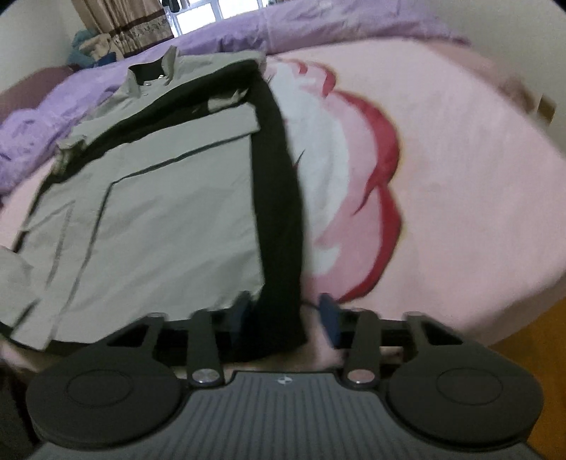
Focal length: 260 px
* **depth of the spot at pixel (94, 334):** 162 mm
* **estimated 3D distance, the spot at pixel (169, 294) to the spot at pixel (467, 103):** 404 mm
* **the spot at pixel (461, 303) distance from viewpoint:** 136 mm
* **the spot at pixel (279, 118) distance from the spot at pixel (140, 52):** 2327 mm
* **more distant of the spot at pixel (166, 148) / the spot at pixel (140, 52):** the spot at pixel (140, 52)
* **the spot at pixel (169, 294)/the spot at pixel (279, 118) closer to camera:** the spot at pixel (169, 294)
* **camera range to the spot at pixel (467, 103):** 260 mm
* **measured distance the spot at pixel (166, 148) to the spot at pixel (94, 334):** 234 mm
